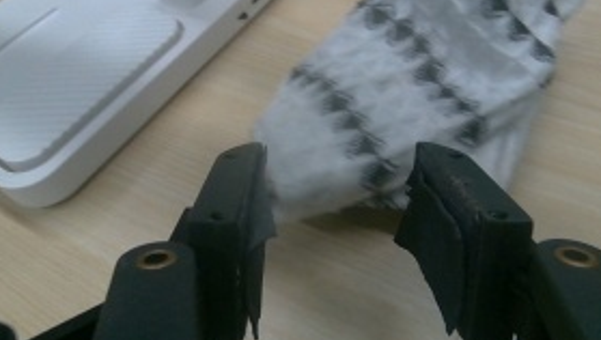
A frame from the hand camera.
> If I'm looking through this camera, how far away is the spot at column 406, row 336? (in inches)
5.4
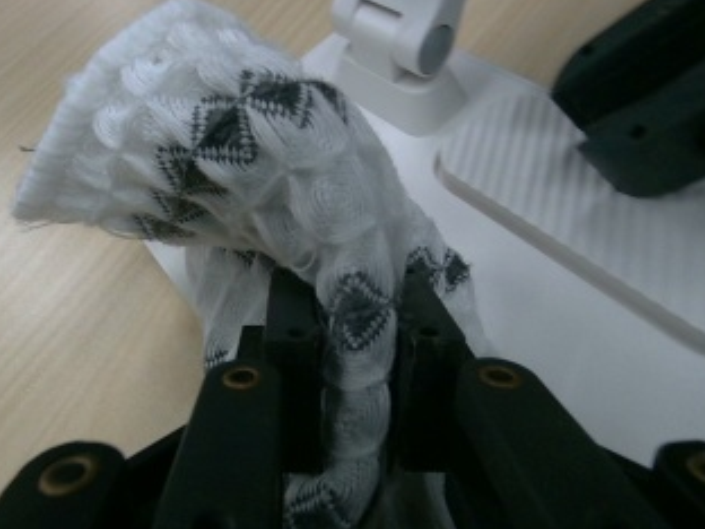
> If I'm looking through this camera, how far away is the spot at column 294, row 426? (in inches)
3.0
